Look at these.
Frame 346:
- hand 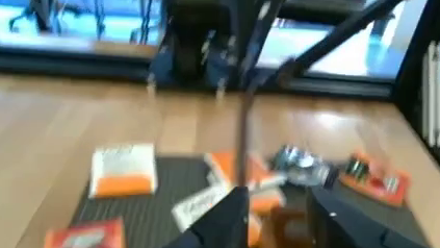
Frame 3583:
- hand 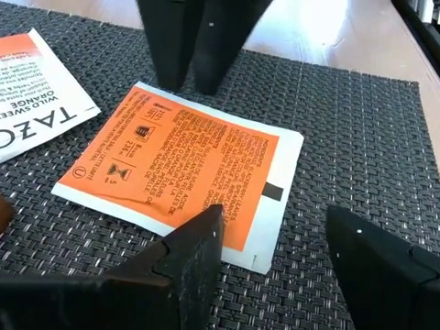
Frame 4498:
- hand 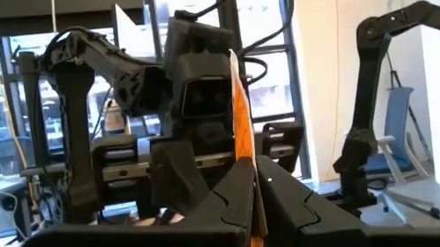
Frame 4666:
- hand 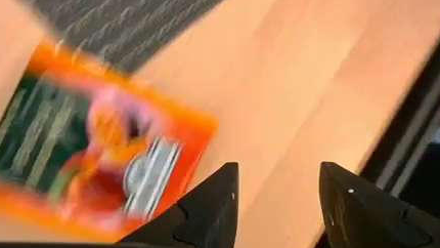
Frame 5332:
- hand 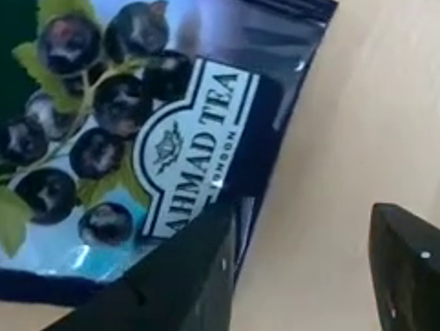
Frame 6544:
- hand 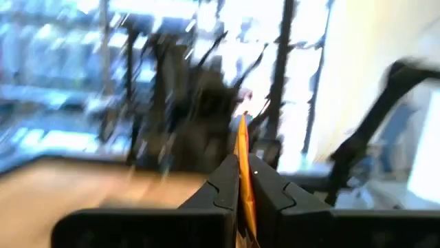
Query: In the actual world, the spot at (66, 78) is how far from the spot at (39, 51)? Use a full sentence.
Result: Measured in 3D, the distance from the spot at (66, 78) to the spot at (39, 51) is 45.8 cm.
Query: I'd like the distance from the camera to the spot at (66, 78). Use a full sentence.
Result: From where the picture was taken, the spot at (66, 78) is about 288.5 cm away.
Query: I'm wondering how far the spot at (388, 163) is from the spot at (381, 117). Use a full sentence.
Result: A string stretched from the spot at (381, 117) to the spot at (388, 163) would measure 217.3 cm.
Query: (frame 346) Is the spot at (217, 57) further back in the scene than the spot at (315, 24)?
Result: No.
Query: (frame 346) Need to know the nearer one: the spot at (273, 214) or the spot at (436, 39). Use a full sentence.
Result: Between the spot at (273, 214) and the spot at (436, 39), the lens is nearest to the spot at (273, 214).
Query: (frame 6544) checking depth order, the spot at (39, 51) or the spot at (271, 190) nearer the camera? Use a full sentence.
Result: Between the spot at (39, 51) and the spot at (271, 190), the lens is nearest to the spot at (271, 190).
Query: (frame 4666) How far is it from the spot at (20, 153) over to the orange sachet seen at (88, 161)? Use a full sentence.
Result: The straight-line distance between the spot at (20, 153) and the orange sachet seen at (88, 161) is 2.4 cm.
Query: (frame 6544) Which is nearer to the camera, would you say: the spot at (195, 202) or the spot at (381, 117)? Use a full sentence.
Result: The spot at (195, 202) and the spot at (381, 117) differ in depth, and the closer of them is the spot at (195, 202).
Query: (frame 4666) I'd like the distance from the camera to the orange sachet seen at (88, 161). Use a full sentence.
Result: The camera sees the orange sachet seen at (88, 161) at a depth of 13.9 cm.
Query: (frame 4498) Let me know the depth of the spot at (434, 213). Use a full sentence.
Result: The range from the camera to the spot at (434, 213) is 224.1 cm.
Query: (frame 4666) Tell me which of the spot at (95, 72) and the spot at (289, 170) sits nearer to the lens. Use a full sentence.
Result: Between the spot at (95, 72) and the spot at (289, 170), the one closer to the camera is the spot at (95, 72).
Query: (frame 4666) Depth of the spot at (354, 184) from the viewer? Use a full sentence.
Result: By my estimate, the spot at (354, 184) is 8.3 cm from the camera.
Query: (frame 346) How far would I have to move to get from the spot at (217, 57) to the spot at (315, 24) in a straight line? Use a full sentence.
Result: Measured in 3D, the distance from the spot at (217, 57) to the spot at (315, 24) is 37.7 cm.
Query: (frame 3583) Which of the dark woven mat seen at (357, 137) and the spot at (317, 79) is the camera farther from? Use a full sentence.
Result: Measured from the camera, the farther of the dark woven mat seen at (357, 137) and the spot at (317, 79) is the spot at (317, 79).
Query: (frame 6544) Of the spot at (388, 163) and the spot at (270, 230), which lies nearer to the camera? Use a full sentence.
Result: Between the spot at (388, 163) and the spot at (270, 230), the lens is nearest to the spot at (270, 230).
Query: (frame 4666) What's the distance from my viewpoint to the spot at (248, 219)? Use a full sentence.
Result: The spot at (248, 219) appears at a camera distance of 16.8 cm.
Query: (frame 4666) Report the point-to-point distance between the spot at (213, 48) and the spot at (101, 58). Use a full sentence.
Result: The spot at (213, 48) and the spot at (101, 58) are 4.8 cm apart.
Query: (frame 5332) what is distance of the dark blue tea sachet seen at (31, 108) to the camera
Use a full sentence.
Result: The dark blue tea sachet seen at (31, 108) appears at a camera distance of 9.4 cm.
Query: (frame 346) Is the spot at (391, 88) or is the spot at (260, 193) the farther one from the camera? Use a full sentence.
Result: As for the spot at (391, 88) and the spot at (260, 193), the farther away is the spot at (391, 88).
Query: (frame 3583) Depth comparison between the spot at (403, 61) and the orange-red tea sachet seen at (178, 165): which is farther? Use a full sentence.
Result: Checking the spot at (403, 61) against the orange-red tea sachet seen at (178, 165), the farther from the camera turns out to be the spot at (403, 61).
